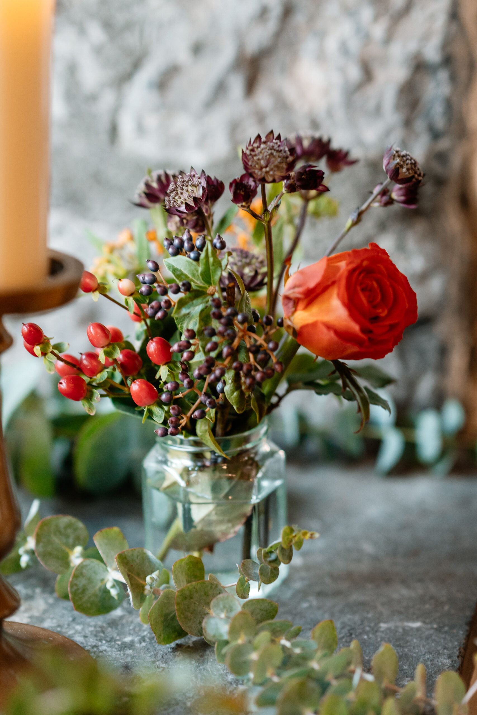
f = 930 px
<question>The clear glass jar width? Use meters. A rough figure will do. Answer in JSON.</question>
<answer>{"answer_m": 0.07}</answer>
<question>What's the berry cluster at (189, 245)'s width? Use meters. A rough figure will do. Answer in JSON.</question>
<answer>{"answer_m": 0.03}</answer>
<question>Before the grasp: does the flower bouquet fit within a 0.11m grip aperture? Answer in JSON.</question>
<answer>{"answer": false}</answer>
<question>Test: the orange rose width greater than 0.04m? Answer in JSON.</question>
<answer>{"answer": true}</answer>
